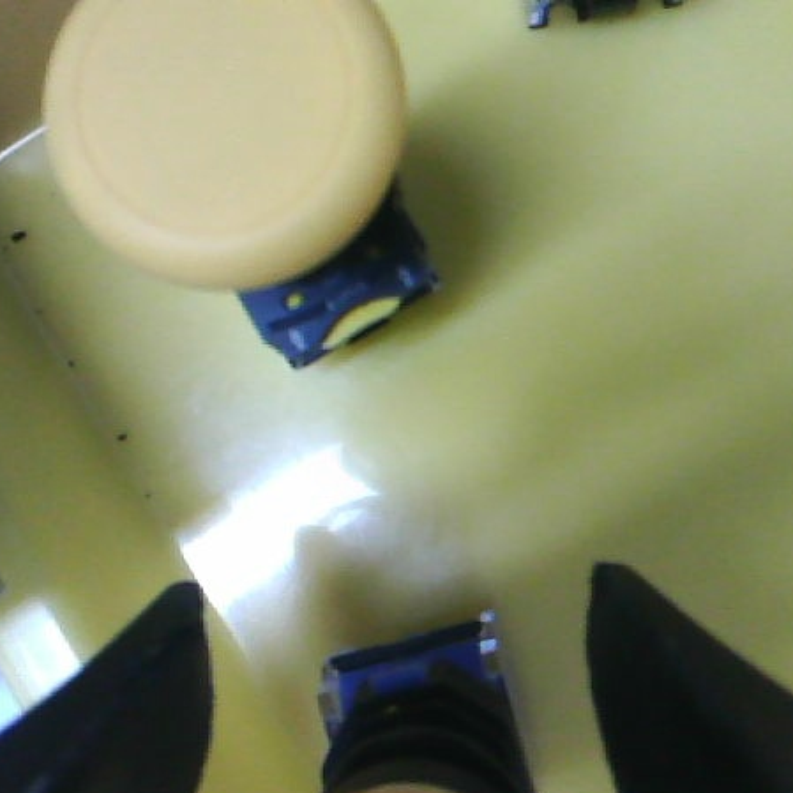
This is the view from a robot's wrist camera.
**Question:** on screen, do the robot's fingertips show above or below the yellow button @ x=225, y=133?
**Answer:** below

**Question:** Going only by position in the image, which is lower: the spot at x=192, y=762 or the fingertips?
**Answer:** the spot at x=192, y=762

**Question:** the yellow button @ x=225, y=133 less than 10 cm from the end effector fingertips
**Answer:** yes

